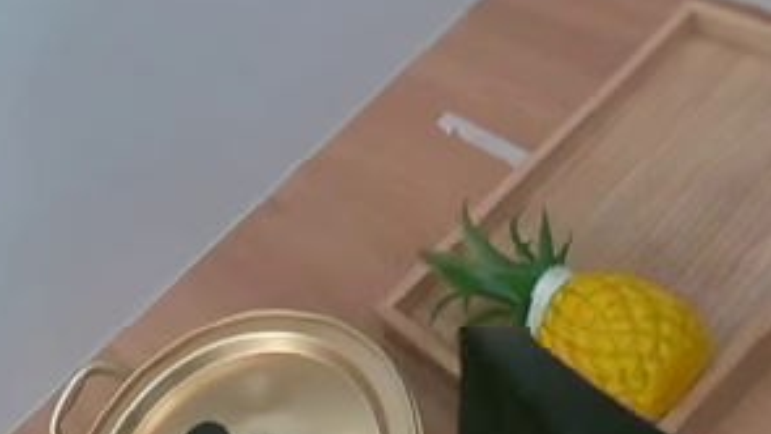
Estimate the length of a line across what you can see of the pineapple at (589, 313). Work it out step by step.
Physical span ~ 12.2 cm
Opposite edges: (458, 251), (703, 368)
Apparent span = sqrt((703 - 458)**2 + (368 - 251)**2) = 272 px
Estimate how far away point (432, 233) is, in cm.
58.3
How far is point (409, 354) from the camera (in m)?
0.533
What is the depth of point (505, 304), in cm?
50.2
